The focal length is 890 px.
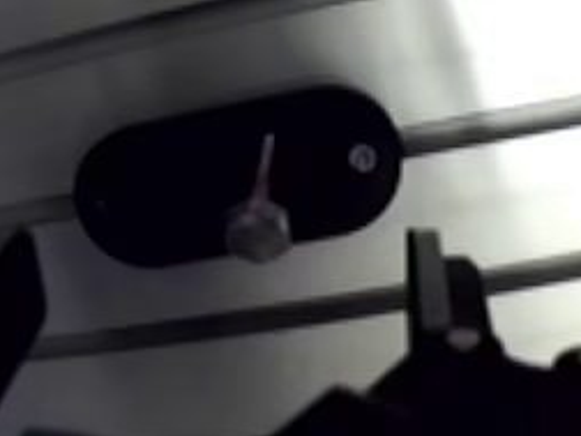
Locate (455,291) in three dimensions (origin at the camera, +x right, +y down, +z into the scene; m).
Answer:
(0.028, 0.013, 0.147)

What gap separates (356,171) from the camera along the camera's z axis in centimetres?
25.8

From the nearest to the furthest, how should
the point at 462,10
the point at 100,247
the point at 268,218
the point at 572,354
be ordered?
the point at 572,354, the point at 268,218, the point at 462,10, the point at 100,247

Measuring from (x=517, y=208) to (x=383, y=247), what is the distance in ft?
0.14

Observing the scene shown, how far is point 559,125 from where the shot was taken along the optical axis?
262mm

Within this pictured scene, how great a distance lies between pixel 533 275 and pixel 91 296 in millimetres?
149

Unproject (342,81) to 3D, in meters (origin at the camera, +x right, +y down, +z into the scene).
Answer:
(0.015, -0.041, 0.263)

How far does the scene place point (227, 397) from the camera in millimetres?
305

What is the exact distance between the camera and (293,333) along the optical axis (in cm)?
29.3

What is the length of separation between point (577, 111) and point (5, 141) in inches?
7.32

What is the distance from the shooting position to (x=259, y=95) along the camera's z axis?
10.51 inches

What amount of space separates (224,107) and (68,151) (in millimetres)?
57

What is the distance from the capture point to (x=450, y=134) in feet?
0.88

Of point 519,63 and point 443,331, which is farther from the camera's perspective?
point 519,63

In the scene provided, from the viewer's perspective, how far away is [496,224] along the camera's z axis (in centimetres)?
27.1

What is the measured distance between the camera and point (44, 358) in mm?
314

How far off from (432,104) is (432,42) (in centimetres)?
1.9

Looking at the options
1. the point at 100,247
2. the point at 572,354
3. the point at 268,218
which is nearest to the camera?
the point at 572,354

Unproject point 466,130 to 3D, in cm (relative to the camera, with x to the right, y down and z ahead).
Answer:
(5.4, -2.7, 26.8)

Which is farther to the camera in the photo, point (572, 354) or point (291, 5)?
point (291, 5)

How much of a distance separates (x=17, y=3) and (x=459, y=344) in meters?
0.20

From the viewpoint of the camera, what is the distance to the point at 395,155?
0.26m

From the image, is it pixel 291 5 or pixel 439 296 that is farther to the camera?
pixel 291 5
